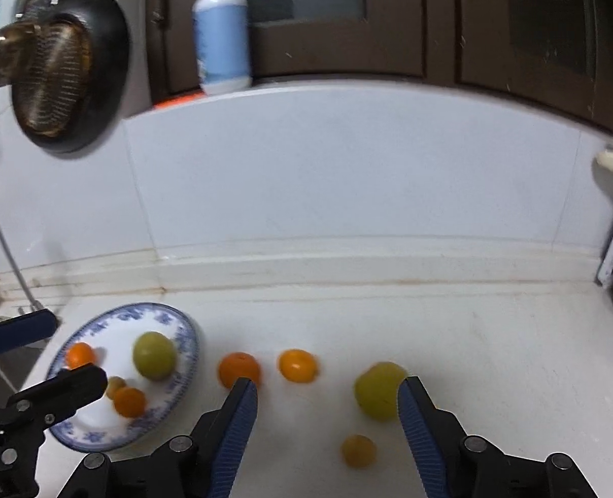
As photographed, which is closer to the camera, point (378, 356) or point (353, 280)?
point (378, 356)

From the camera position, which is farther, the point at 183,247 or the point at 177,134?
the point at 183,247

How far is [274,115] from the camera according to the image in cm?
30.9

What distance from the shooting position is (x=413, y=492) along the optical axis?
0.539ft

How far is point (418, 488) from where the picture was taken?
0.167 metres

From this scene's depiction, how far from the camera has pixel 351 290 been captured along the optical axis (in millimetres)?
384

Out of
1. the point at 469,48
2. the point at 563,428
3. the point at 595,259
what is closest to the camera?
the point at 563,428

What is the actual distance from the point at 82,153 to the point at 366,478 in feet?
1.559

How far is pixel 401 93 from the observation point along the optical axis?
0.945 feet

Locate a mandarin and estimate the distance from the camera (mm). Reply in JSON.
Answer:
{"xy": [298, 365], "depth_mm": 256}

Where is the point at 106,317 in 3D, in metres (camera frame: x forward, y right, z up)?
(0.350, -0.270, -0.079)

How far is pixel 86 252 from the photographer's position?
0.401 m

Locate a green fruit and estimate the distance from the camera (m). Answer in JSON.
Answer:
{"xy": [154, 356], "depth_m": 0.260}

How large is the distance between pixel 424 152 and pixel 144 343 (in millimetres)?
350

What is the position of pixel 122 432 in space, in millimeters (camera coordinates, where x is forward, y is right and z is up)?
(209, -171, -155)

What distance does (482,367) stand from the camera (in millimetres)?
260

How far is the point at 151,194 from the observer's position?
1.166 feet

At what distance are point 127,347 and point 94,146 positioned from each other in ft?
0.840

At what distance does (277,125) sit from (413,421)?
0.302m
